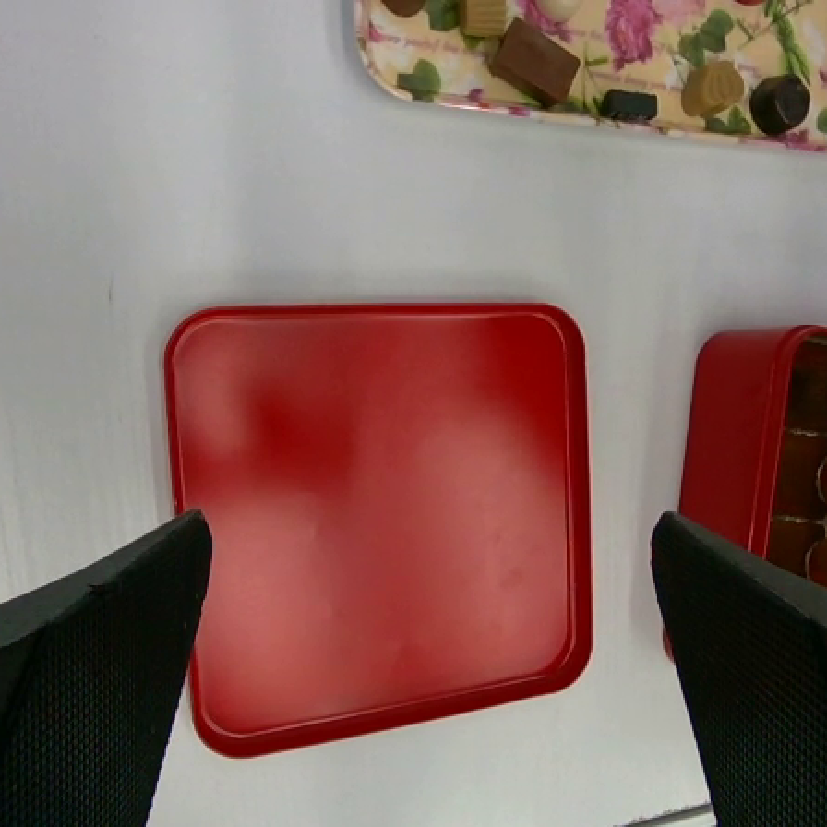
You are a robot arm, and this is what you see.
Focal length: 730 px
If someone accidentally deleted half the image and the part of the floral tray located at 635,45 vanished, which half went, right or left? Right.
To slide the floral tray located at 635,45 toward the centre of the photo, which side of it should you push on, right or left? Right.
